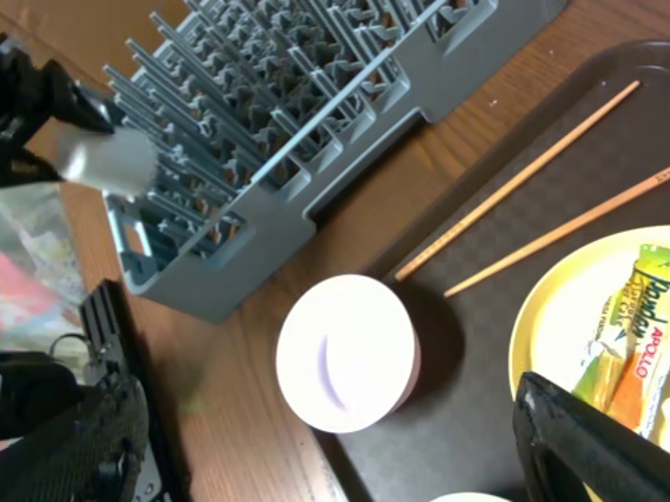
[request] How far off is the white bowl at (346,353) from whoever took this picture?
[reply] ~15.4 in
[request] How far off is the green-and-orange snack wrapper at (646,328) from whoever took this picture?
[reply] ~11.3 in
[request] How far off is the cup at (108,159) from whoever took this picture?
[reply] ~16.0 in
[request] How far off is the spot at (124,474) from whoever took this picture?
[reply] ~3.3 in
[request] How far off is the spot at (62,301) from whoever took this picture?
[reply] ~39.8 in
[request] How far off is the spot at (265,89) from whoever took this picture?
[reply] ~21.4 in
